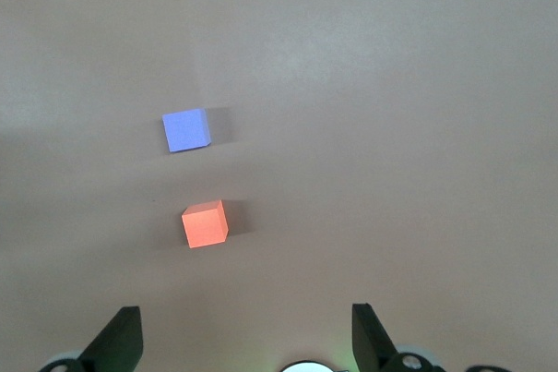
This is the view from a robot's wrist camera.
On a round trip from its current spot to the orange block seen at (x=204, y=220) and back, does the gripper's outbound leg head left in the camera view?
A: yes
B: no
A: yes

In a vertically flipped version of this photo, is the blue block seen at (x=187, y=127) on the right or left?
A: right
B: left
B: left

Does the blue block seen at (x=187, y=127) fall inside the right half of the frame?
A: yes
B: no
B: no

